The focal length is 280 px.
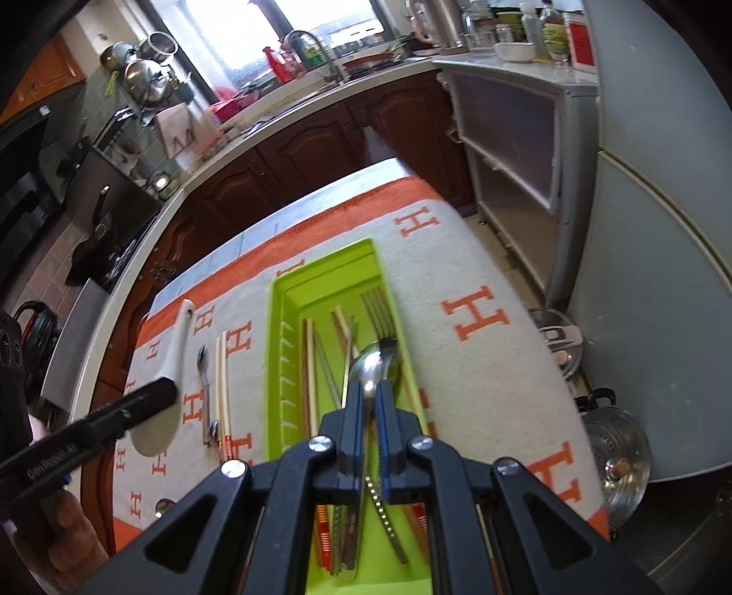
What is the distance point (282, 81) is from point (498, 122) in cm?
114.6

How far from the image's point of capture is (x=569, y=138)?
347mm

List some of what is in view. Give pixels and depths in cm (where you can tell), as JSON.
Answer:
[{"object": "fork", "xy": [380, 307]}, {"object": "tray", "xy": [275, 330], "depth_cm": 25.4}, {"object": "metal spoon", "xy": [371, 366], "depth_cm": 22.4}, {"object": "serrated knife", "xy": [384, 517], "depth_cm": 16.1}]

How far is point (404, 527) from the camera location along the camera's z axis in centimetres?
15.4

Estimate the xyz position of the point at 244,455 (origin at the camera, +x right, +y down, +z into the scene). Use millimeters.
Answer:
(-123, 139, 236)

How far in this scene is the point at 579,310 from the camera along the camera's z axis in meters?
0.598

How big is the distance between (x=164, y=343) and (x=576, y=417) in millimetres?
597

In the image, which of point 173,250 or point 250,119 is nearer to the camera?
point 173,250

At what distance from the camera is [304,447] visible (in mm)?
77

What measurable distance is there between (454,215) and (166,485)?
1.697 ft

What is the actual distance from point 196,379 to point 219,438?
4.39 inches

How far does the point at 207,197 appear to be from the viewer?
93.4cm

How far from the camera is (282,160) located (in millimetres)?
900

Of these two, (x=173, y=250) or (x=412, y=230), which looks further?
(x=173, y=250)

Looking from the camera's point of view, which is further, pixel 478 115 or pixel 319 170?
pixel 319 170

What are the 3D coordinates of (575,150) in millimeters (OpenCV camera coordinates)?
(406, -321, 360)

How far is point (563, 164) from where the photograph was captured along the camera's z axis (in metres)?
0.404

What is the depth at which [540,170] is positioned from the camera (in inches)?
19.58
